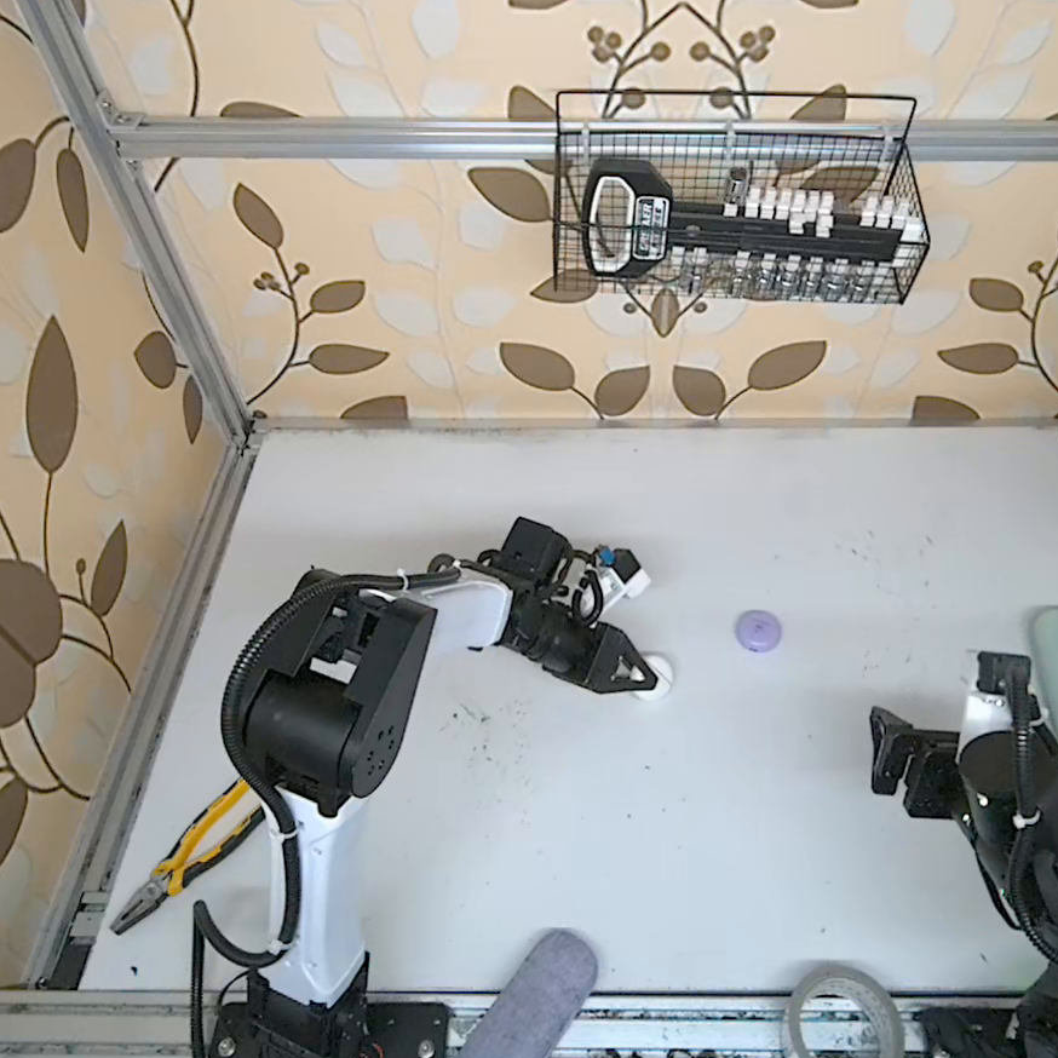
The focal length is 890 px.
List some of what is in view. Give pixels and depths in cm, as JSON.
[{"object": "purple earbud charging case", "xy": [758, 631], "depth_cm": 100.0}, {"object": "grey fabric glasses case", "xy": [545, 990], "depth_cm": 75.2}]
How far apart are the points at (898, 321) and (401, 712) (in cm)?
84.2
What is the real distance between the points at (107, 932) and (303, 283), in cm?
72.6
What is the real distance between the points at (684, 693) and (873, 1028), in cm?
35.2
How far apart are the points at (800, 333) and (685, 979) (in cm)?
76.2
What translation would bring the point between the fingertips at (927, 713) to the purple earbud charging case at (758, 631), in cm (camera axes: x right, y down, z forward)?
-11.5, -4.6, 20.9
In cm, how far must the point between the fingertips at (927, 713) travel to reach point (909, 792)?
11.0
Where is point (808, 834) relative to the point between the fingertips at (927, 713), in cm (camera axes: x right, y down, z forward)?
-8.6, 14.1, 9.2
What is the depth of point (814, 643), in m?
1.01
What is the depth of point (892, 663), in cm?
99.8
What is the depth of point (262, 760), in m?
0.56
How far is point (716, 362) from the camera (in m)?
1.18
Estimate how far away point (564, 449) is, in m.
1.22
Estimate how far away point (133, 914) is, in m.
0.82
